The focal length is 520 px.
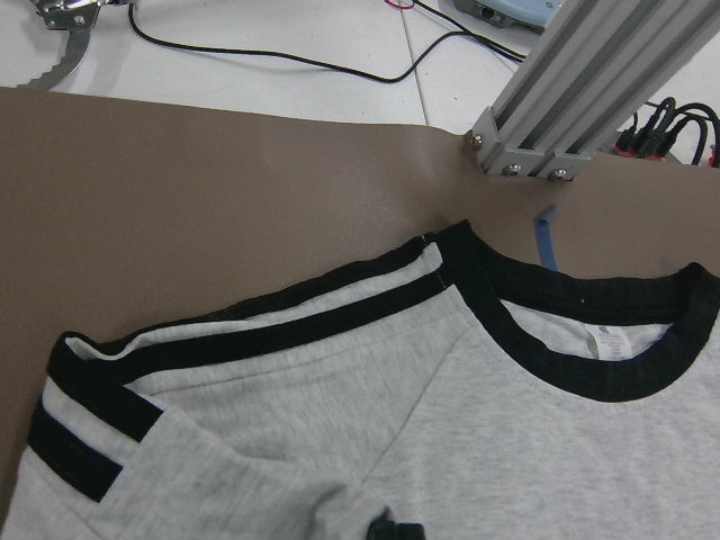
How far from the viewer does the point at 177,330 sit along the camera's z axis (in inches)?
8.47

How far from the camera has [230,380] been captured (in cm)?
21.7

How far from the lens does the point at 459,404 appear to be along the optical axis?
24.2 cm

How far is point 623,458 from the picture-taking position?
0.835 feet

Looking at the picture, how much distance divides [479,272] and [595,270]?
83 millimetres

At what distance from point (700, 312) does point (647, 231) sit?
60mm

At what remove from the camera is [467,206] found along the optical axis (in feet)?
0.98

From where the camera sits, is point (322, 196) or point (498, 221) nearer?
point (322, 196)

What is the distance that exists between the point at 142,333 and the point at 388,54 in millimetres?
390

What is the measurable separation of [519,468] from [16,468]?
20.1cm

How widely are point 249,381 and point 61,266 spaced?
9.3 centimetres

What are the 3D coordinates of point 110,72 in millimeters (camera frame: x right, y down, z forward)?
(-191, -153, 399)

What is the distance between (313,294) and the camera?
0.805ft

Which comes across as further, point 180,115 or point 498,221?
point 498,221

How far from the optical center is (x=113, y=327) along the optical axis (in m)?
0.21

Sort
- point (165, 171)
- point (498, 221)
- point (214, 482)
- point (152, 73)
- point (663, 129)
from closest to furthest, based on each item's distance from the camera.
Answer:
point (214, 482) → point (165, 171) → point (498, 221) → point (152, 73) → point (663, 129)

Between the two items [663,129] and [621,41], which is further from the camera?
[663,129]

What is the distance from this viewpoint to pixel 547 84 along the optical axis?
25.6 cm

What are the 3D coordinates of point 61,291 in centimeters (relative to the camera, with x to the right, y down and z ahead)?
(-12.3, 0.8, 21.5)

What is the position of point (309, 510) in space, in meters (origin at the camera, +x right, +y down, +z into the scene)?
(-0.019, 0.087, 0.192)

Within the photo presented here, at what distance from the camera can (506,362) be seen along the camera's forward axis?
259 mm

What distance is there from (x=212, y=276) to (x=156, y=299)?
26 millimetres

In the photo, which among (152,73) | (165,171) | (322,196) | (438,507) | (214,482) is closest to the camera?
(214,482)
